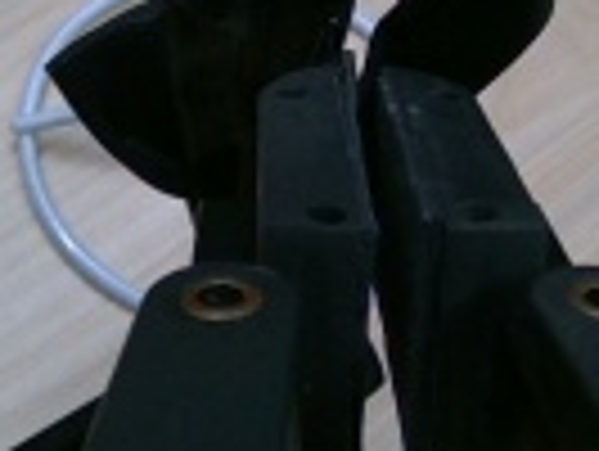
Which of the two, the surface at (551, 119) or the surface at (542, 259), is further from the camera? The surface at (551, 119).
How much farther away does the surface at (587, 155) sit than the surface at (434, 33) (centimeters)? 22.1 cm.
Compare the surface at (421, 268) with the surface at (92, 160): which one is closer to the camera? The surface at (421, 268).
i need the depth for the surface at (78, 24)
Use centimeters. 32.2 cm.
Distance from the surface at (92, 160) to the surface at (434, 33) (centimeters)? 19.7 cm.
